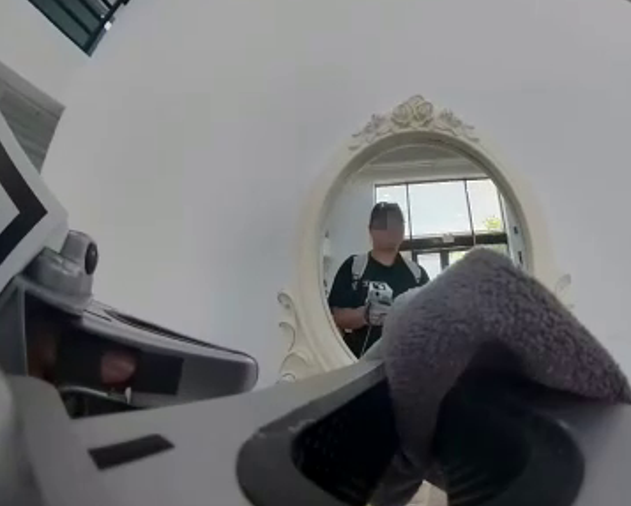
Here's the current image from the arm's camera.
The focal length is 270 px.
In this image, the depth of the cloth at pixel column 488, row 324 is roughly 69 mm.
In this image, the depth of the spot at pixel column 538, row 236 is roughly 402 mm.
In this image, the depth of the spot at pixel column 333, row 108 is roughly 640 mm.
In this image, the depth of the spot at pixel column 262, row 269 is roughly 638 mm.
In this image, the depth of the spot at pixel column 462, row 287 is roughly 74 mm.
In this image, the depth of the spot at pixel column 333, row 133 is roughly 626 mm.
